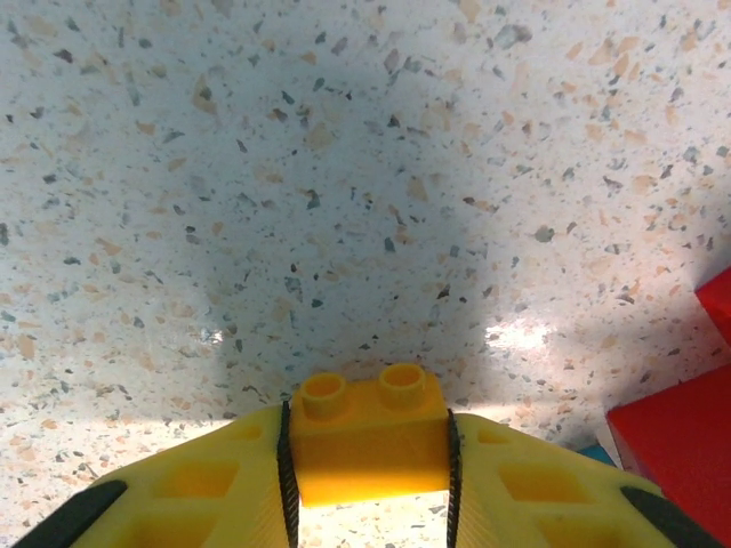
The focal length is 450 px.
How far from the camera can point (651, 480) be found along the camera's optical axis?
8.9 centimetres

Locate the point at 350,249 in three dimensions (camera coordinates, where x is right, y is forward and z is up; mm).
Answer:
(-3, 87, 5)

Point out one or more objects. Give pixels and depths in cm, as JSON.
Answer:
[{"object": "speckled tabletop", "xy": [343, 171], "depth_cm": 8.2}, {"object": "yellow two-stud brick", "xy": [366, 432], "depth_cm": 8.4}]

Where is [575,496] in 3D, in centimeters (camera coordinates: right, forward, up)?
(3.0, 6.3, -3.2)

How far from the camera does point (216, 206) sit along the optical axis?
0.083 meters

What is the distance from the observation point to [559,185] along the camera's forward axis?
0.278ft

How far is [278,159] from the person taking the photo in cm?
8.1

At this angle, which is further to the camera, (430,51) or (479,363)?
(479,363)

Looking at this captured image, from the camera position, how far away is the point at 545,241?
8.9 cm

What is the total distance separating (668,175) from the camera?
8.5 cm

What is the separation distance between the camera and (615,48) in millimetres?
76

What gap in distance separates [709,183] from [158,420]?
12.6 cm

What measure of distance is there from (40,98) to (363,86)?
0.182 ft

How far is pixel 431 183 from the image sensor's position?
83 mm

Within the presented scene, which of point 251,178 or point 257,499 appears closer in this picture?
point 257,499

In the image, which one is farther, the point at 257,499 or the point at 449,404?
the point at 449,404

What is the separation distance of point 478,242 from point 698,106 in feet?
0.152

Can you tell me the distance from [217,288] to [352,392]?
0.114 ft
